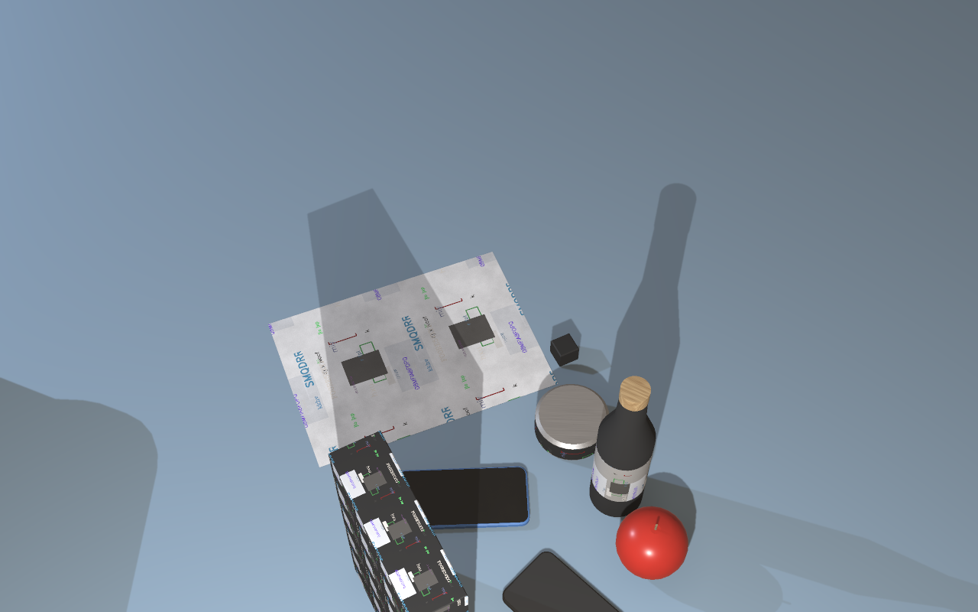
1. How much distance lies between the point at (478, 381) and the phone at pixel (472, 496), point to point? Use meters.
0.15
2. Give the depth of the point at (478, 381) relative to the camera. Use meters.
1.49
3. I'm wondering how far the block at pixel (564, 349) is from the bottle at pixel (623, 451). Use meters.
0.24
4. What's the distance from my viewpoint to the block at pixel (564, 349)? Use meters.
1.48
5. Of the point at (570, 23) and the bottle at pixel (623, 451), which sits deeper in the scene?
point at (570, 23)
